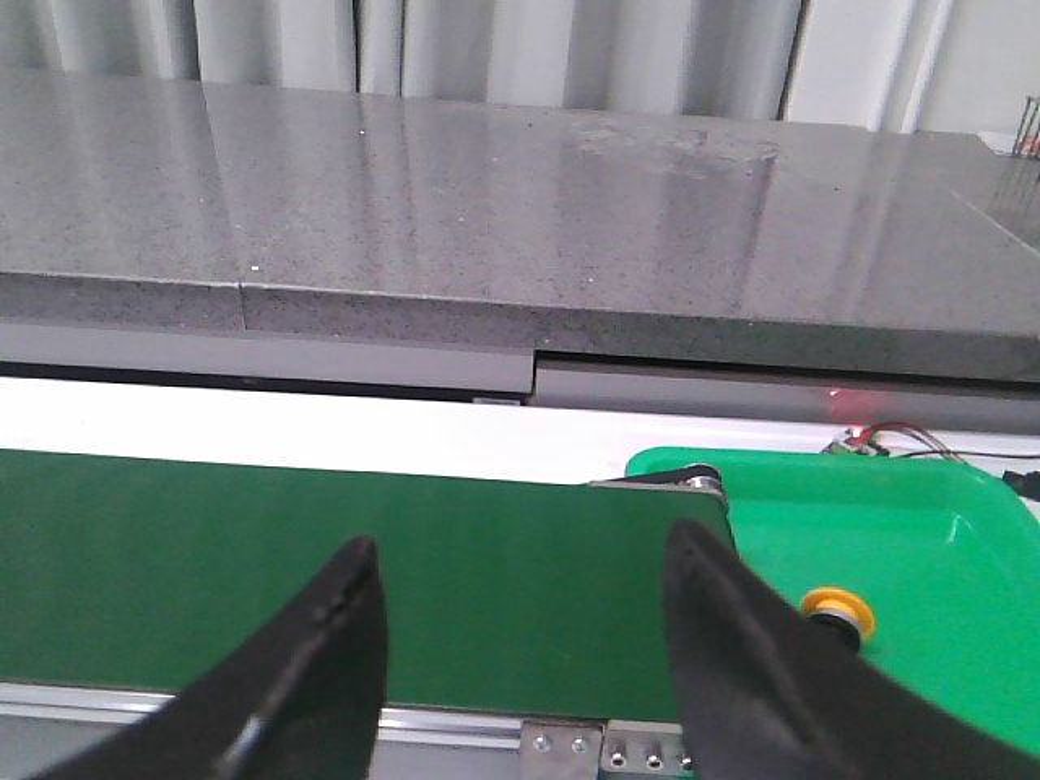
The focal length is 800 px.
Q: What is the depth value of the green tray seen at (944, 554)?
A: Around 52 centimeters.
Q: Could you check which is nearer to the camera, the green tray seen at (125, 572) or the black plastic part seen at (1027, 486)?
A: The green tray.
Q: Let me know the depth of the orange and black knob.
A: Around 43 centimeters.
